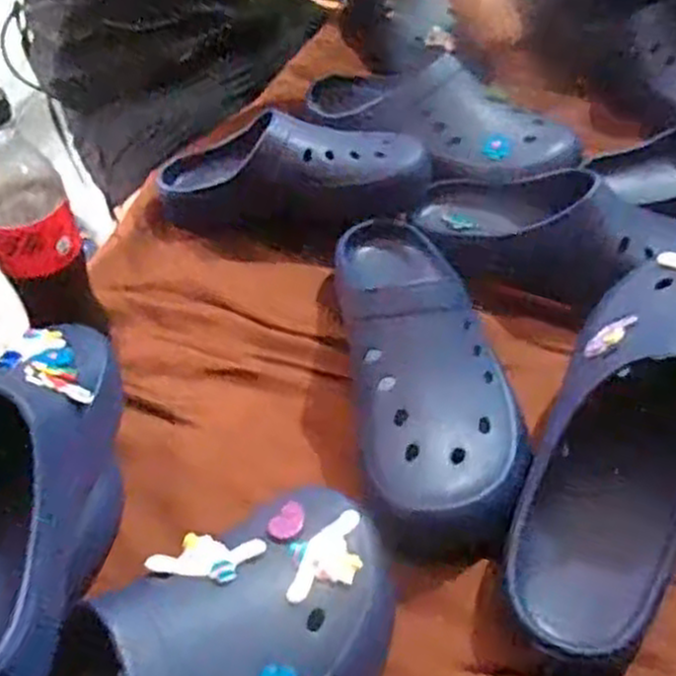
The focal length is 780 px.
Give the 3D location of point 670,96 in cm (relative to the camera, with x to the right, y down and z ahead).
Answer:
(35.0, -25.5, 82.2)

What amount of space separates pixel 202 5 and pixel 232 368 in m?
0.578

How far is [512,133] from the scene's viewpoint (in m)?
0.744

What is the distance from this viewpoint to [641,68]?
0.840m

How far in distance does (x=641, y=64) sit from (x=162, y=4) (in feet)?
1.872

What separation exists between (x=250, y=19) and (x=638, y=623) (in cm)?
88.6

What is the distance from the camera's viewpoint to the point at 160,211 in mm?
738

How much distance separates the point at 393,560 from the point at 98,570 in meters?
0.196

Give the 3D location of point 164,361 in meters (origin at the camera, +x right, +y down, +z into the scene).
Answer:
(-0.141, 0.019, 0.628)

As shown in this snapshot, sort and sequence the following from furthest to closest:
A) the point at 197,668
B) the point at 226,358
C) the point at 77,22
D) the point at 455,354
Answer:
the point at 77,22
the point at 226,358
the point at 455,354
the point at 197,668

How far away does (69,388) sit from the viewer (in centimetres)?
43.8

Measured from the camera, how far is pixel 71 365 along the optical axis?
470 mm

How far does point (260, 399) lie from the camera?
24.53 inches

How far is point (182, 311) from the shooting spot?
677mm

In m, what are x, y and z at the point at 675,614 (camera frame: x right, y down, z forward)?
(0.196, 0.160, 0.467)

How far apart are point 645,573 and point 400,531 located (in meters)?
0.139

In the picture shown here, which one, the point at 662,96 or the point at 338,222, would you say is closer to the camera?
the point at 338,222

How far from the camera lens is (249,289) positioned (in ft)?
2.306

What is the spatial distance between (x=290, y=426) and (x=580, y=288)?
257 millimetres

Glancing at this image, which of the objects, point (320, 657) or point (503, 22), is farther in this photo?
point (503, 22)

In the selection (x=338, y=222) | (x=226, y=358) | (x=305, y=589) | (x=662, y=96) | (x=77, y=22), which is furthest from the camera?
(x=77, y=22)

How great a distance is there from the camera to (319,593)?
439 mm
